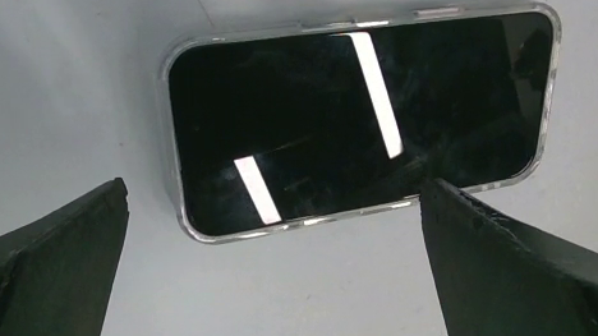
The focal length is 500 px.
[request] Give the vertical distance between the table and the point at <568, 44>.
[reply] Its height is 0 millimeters.
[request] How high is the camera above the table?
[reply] It's 165 millimeters up.
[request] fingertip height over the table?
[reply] I'd estimate 35 millimeters.
